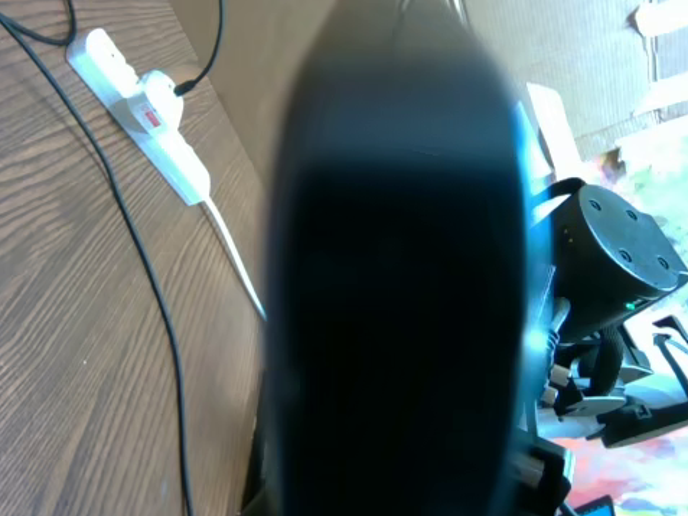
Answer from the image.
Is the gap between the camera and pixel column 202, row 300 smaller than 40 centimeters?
nope

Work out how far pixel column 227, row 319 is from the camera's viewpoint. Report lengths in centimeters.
Approximately 57 centimeters.

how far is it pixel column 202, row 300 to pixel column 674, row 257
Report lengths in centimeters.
Estimated: 44 centimeters.

